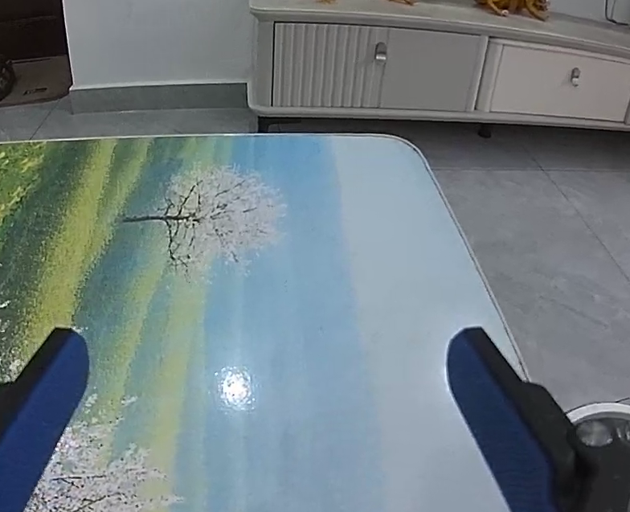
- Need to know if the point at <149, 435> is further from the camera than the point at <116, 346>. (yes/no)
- no
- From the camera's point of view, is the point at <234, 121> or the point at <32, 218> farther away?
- Depth comparison of the point at <32, 218> and the point at <234, 121>: the farther is the point at <234, 121>.
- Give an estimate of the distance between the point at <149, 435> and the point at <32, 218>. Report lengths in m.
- A string stretched from the point at <149, 435> to the point at <32, 218> would measure 0.216 metres.
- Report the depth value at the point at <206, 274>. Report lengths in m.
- The camera is separated from the point at <206, 274> by 0.318 metres.
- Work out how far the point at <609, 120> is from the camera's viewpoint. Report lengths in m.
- The z-distance from the camera to the point at <609, 120> is 1.399 metres.
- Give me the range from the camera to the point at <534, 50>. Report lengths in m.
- In this image, the depth of the point at <534, 50> is roughly 1.215 metres.
